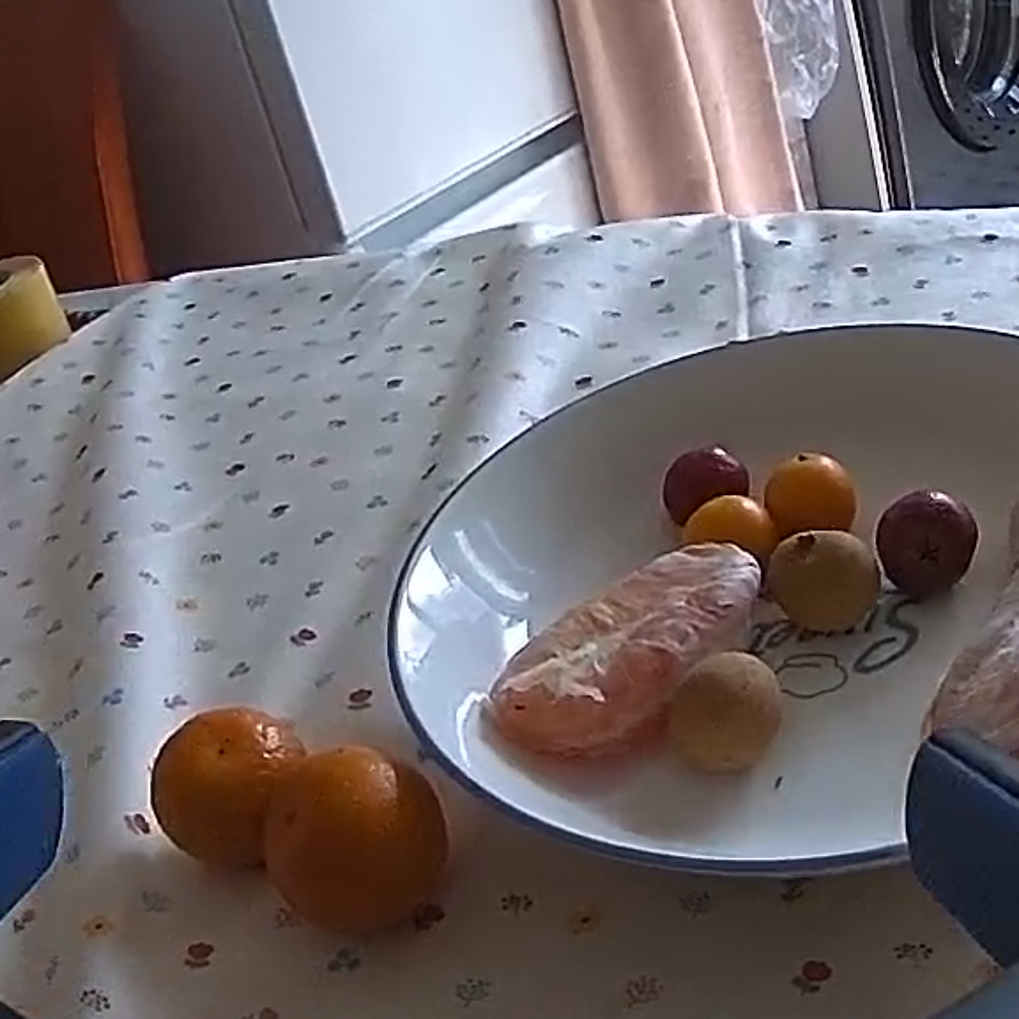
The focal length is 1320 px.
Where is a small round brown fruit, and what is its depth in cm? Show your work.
Location: (827, 579)
Endpoints: (766, 581), (878, 581)
Size in pixels = 878 - 766 = 112 px
Actual size: about 2.8 cm
Distance = focal length * actual size / size in pixels = 1320 * 2.8 / 112 = 33.0 cm
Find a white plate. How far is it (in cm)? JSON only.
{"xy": [973, 411], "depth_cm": 35.8}
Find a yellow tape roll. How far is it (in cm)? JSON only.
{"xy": [0, 315], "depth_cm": 64.8}
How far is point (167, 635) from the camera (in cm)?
40.7
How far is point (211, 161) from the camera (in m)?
1.240
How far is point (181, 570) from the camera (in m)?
0.448
